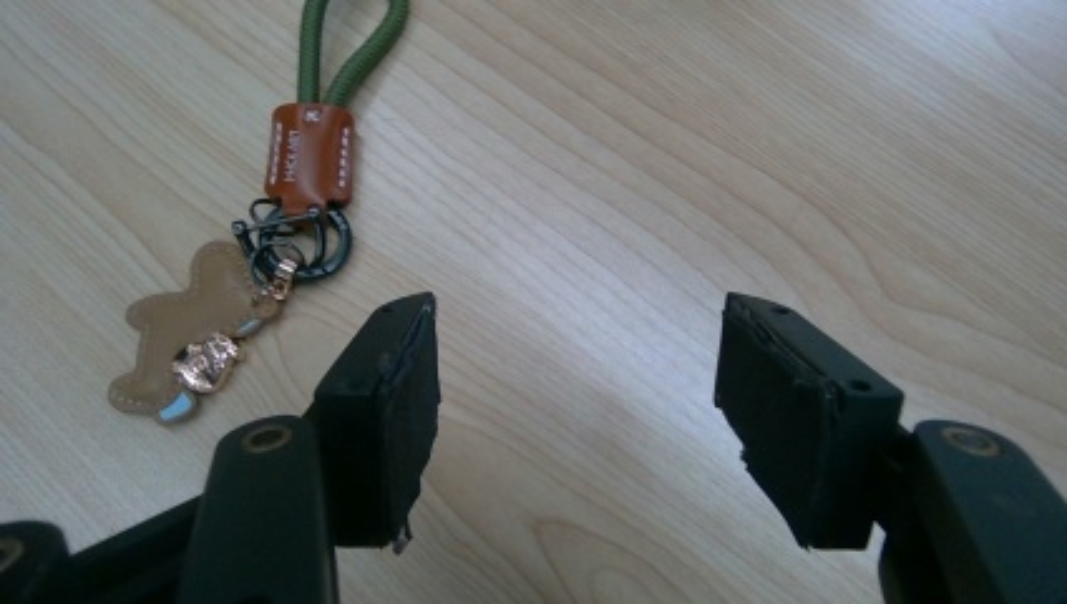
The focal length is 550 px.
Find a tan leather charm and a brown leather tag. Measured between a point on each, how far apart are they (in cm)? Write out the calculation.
Tan leather charm: pixel (179, 320), depth ≈ 16.7 cm
Brown leather tag: pixel (313, 129), depth ≈ 17.4 cm
Offset in the image plane ≈ 7.2 cm
Depth offset = 17.4 − 16.7 = 0.7 cm
Total distance = √(offset in the image plane² + depth offset²) = √(7.2² + 0.7²) = 7.2 cm
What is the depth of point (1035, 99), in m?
0.186
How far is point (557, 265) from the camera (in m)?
0.174
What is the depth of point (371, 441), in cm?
6.8
